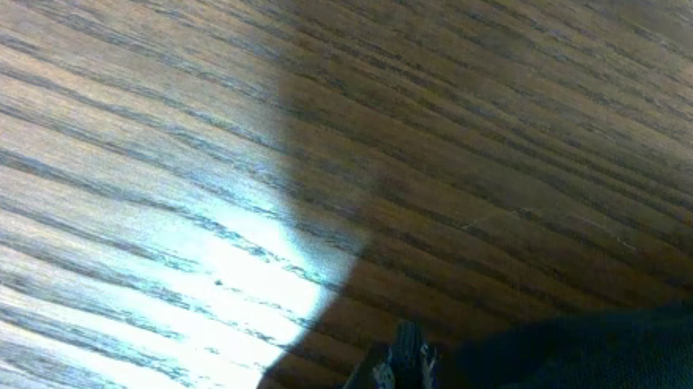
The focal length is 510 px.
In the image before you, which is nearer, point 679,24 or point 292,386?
point 679,24

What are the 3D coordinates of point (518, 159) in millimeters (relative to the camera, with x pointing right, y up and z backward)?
(45, 9, -130)

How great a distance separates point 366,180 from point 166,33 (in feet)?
0.19

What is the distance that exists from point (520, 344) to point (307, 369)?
0.196ft

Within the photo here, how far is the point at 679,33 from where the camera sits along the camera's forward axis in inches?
4.79

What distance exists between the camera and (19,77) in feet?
0.42

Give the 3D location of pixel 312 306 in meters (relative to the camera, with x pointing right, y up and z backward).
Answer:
(-0.009, -0.030, -0.140)

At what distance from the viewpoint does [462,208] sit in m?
0.13

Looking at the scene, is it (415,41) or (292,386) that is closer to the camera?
(415,41)

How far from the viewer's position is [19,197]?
5.35 inches

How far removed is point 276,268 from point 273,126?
37mm

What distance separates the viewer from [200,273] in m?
0.14

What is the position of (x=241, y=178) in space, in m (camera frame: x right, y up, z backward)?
(-0.026, 0.004, -0.133)

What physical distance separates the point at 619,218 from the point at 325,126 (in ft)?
0.27

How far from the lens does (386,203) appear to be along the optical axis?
134mm

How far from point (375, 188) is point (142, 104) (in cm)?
6.0

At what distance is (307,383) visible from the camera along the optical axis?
146mm

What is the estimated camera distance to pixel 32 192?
5.33 inches

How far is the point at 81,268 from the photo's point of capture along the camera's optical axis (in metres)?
0.14

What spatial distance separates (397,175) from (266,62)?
0.140 ft
